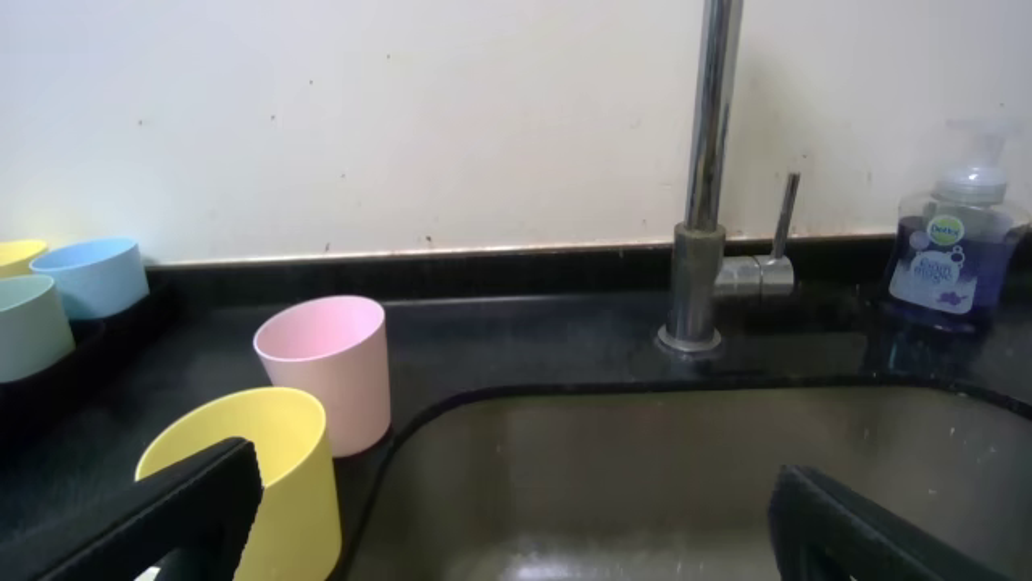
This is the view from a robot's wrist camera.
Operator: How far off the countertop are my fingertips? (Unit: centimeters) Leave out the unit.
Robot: 17.1
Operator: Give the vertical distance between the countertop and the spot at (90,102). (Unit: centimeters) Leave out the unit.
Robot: 20.0
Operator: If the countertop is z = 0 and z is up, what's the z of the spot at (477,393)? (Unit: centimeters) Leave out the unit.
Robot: 0.0
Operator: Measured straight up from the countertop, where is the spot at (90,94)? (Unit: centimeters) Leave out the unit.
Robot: 20.7
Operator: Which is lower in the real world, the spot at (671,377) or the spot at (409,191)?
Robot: spot at (671,377)
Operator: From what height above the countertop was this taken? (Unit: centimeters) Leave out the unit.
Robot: 24.3
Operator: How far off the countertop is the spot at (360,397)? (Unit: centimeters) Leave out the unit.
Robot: 4.6
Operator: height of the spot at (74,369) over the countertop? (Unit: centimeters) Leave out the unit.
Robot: 2.7
